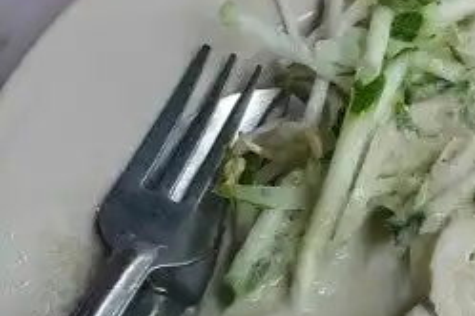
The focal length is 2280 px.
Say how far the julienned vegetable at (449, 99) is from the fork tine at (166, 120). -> Roughly 6 centimetres.
